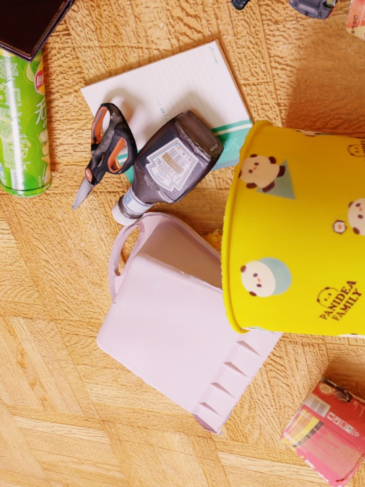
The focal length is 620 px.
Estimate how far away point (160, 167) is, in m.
0.765
